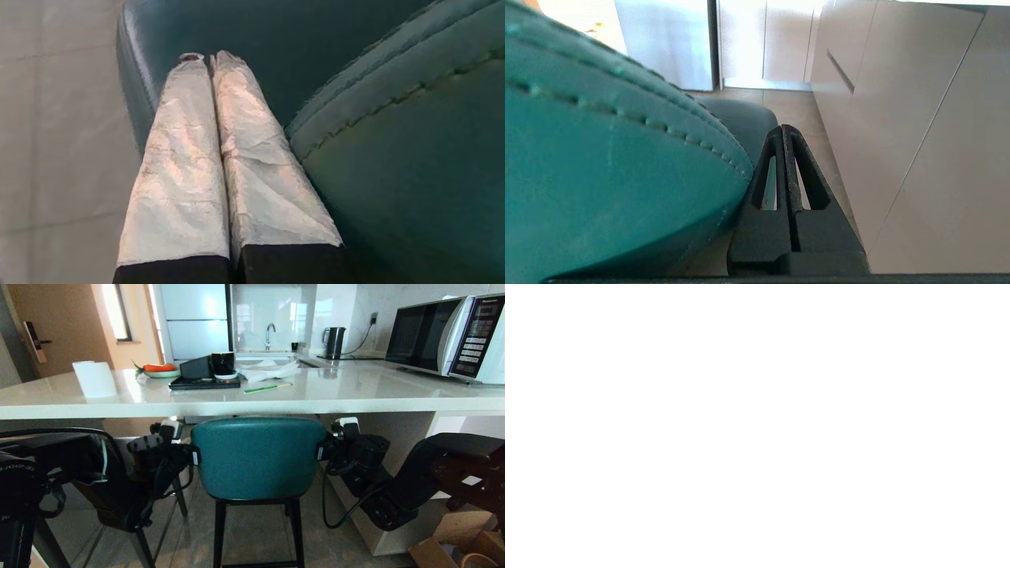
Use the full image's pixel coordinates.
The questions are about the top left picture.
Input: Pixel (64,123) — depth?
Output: 48.2 inches
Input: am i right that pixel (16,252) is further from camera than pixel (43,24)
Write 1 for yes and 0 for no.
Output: 0
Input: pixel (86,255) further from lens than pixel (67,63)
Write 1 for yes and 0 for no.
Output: 0
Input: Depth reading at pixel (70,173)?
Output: 43.7 inches
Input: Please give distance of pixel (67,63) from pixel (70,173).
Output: 16.6 inches
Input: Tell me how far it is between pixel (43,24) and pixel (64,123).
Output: 18.7 inches
